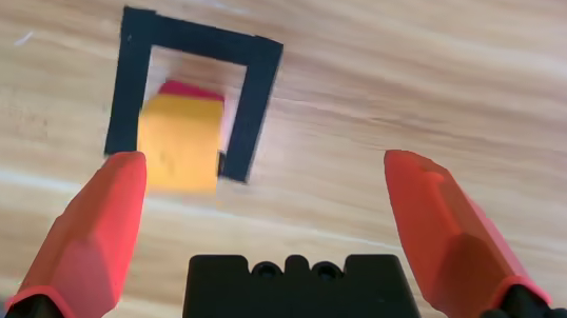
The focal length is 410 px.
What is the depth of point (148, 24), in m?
0.26
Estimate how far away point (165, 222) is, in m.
0.31
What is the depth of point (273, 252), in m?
0.32
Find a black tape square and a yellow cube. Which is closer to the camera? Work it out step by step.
Black tape square: pixel (259, 102), depth ≈ 27.9 cm
Yellow cube: pixel (181, 155), depth ≈ 20.5 cm
Compare the depths: 20.5 < 27.9
Answer: yellow cube
